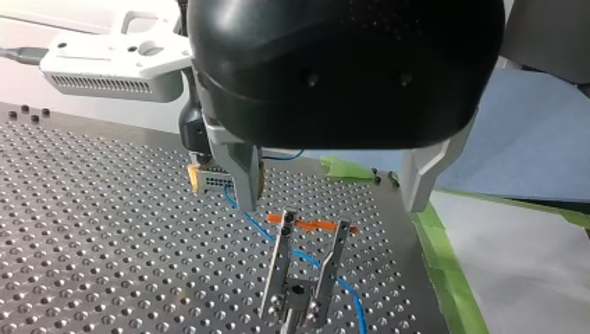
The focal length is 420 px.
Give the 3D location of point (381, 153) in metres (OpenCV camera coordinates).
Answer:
(0.150, -0.048, 0.771)

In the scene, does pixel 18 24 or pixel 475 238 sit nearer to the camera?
pixel 475 238

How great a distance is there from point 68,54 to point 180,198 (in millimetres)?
263

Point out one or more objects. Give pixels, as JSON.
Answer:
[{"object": "orange strip", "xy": [313, 224]}, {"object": "blue cable", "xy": [260, 230]}]

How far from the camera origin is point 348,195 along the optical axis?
0.580 m

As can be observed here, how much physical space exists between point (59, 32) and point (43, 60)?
0.920m

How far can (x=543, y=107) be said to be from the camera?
0.934 meters

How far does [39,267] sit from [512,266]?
50.3 centimetres

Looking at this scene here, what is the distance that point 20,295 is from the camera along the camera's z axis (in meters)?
0.322

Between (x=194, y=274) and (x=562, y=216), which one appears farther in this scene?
(x=562, y=216)

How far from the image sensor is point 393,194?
2.017ft

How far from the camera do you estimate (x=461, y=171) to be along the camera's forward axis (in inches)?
29.32

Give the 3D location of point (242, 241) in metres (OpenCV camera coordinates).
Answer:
(-0.059, 0.063, 0.437)

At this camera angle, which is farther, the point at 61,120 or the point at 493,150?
the point at 493,150

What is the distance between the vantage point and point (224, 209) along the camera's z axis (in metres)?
0.488

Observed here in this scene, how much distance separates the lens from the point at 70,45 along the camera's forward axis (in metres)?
0.247

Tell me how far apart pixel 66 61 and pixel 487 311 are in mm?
417

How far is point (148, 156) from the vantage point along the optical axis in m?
0.566
